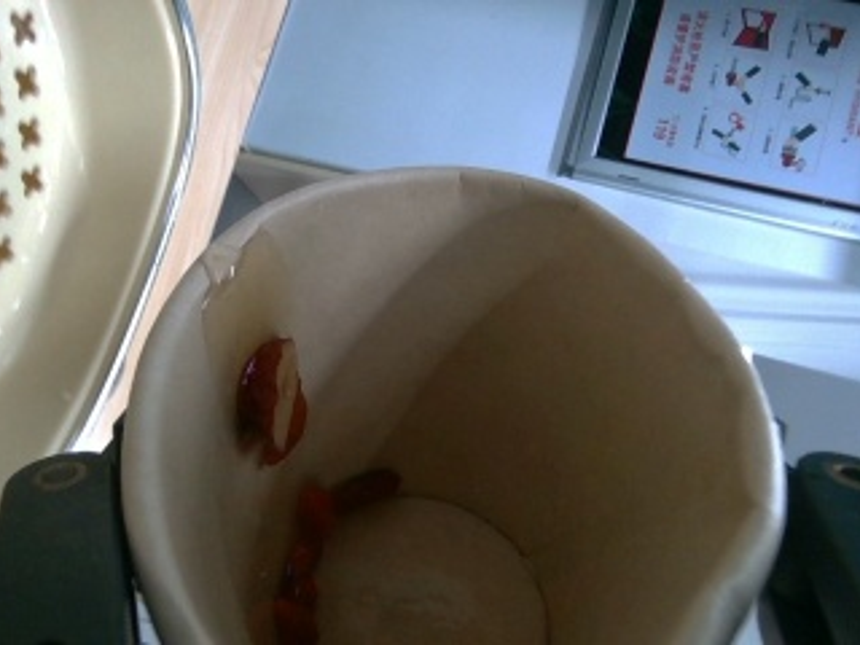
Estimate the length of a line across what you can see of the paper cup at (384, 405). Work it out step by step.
Actual span ≈ 7.6 cm
Endpoints: (130, 405), (767, 405)
Span in pixels = 767 − 130 = 637 px
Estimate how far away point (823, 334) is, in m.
1.64
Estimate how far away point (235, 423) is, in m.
0.09
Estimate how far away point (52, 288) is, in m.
0.15
